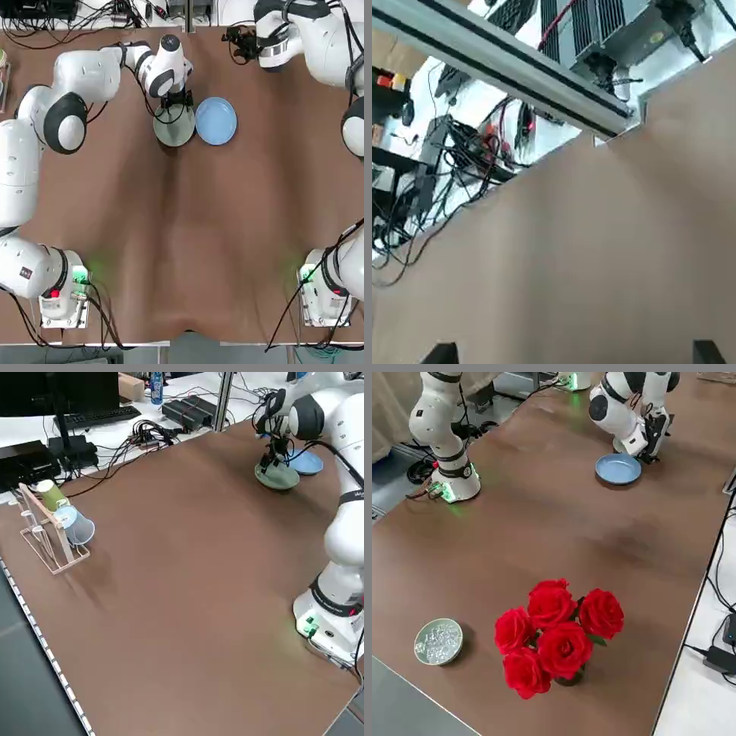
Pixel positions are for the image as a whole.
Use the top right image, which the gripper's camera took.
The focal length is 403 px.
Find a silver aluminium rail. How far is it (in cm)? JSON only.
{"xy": [465, 45], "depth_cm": 33.7}
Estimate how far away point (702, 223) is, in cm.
37.5
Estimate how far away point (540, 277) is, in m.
0.543
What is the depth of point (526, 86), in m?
0.396
